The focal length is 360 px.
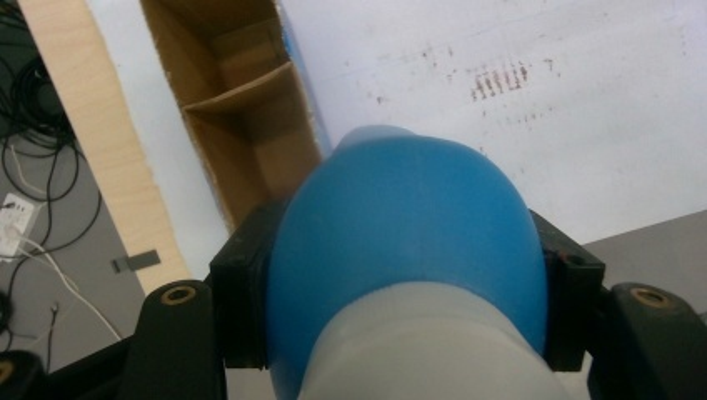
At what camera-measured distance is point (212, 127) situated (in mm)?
344

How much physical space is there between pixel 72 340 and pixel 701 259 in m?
2.087

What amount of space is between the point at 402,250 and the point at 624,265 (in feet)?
4.368

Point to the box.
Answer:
[242,117]

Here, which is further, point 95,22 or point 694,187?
point 694,187

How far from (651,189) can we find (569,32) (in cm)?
23.6

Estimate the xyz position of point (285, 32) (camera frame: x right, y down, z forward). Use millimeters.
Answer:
(-55, -137, 293)

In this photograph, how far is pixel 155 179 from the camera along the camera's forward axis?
0.477 metres

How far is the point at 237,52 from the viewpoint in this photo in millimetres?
438

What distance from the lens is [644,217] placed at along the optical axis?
1.585 feet

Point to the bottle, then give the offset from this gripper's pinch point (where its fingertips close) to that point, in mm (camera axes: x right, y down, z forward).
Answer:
[401,250], offset (-1, 2, -45)

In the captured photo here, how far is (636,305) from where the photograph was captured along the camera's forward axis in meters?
0.067

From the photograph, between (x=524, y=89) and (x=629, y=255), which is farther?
(x=629, y=255)

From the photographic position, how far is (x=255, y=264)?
0.254ft

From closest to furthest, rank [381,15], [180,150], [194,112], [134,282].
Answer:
[194,112] → [381,15] → [180,150] → [134,282]

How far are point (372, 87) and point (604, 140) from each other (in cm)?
31.3

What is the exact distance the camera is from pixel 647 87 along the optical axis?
0.469 metres

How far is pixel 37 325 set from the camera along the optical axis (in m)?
1.260

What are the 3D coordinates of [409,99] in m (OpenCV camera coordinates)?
(0.070, -0.127, 0.452)
